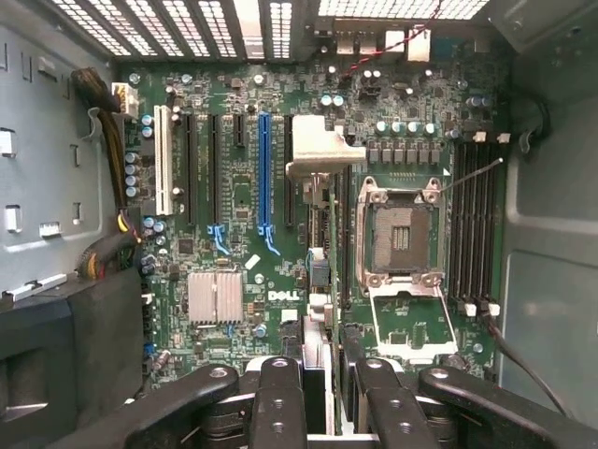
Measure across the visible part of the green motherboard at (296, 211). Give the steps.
Physical size: about 30.5 cm
Endpoints: (143, 216), (502, 206)
Apparent size = sqrt((502 - 143)^2 + (216 - 206)^2) = 359 px
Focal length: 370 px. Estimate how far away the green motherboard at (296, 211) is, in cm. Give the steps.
Depth = focal length * physical size / apparent size = 370 * 30.5 / 359 = 31.4 cm
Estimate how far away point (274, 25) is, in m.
0.233
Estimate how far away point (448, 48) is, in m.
0.300
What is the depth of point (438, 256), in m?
0.317
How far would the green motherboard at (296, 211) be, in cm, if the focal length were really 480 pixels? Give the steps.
Depth = focal length * physical size / apparent size = 480 * 30.5 / 359 = 40.8 cm
